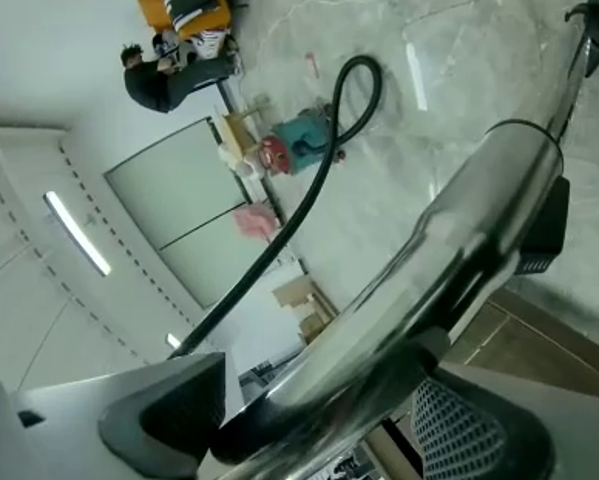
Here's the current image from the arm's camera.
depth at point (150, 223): 4.06 m.
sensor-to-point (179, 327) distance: 4.19 m.
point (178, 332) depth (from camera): 4.00 m.
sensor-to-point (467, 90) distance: 0.52 m.
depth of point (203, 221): 4.44 m.
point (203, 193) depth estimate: 4.26 m.
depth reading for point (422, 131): 0.76 m.
